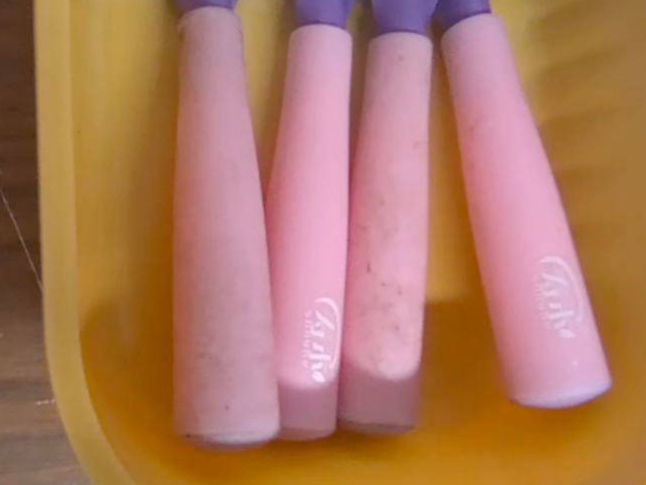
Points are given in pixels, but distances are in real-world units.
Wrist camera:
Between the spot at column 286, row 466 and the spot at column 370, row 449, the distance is 2.6 cm.
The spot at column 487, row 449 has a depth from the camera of 19.1 cm.
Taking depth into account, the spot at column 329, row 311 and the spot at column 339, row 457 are 3.7 cm apart.
